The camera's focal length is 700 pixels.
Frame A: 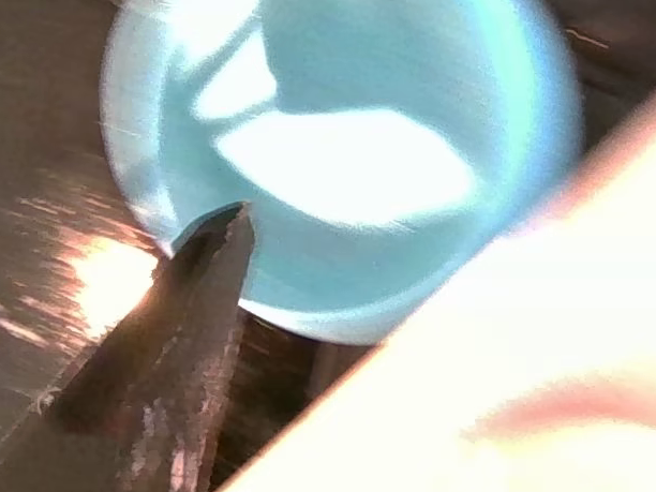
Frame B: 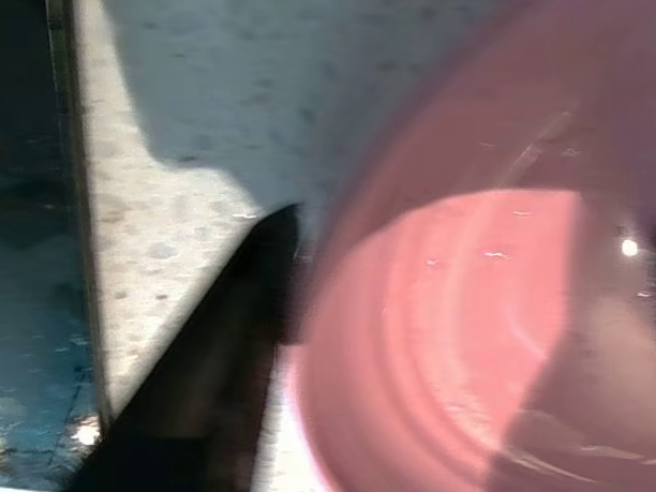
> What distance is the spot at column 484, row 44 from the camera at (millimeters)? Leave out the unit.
99
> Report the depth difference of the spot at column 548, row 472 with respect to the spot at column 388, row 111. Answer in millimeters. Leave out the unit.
49
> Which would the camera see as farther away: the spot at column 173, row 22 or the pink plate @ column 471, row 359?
pink plate @ column 471, row 359
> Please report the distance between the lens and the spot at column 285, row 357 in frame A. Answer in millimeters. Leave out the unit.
263
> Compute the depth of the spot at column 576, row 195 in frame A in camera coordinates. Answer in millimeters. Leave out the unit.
260
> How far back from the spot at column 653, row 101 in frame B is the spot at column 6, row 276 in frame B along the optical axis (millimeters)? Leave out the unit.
36
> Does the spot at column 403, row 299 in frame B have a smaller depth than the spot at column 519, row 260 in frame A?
Yes.
